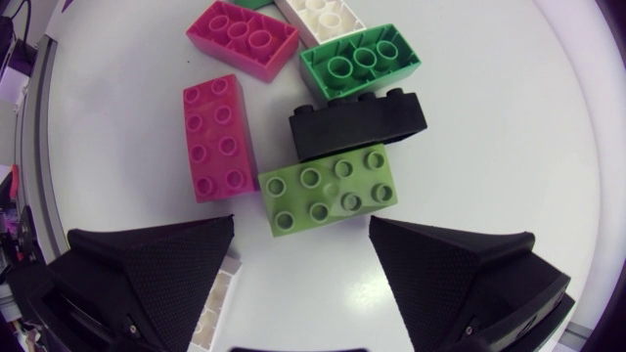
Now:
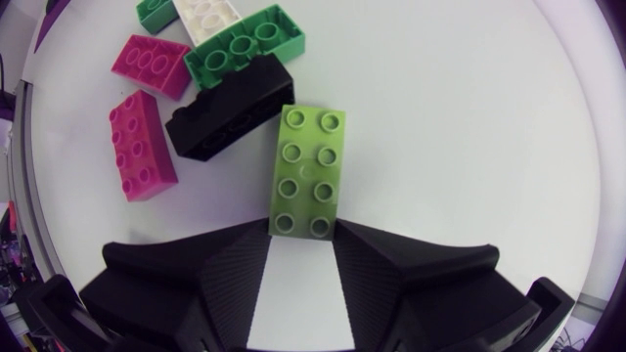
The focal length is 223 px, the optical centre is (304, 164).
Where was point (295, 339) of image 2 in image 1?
[358, 345]
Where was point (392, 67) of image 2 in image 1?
[468, 97]
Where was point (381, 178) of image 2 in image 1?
[457, 194]
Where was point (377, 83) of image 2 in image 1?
[458, 109]
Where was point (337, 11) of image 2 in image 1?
[427, 34]
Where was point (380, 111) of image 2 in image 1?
[460, 135]
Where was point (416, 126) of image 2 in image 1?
[482, 152]
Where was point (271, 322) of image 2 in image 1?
[340, 328]
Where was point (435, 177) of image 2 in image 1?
[491, 197]
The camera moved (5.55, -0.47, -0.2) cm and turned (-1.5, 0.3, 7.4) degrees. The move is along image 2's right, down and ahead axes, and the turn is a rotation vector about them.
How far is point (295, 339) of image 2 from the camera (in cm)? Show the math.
Same point in image 1: (358, 345)
Lens distortion: too large to triangulate
Depth ≈ 11.4 cm
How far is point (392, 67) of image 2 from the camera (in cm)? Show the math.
Same point in image 1: (468, 97)
Lens distortion: too large to triangulate
Depth ≈ 12.7 cm
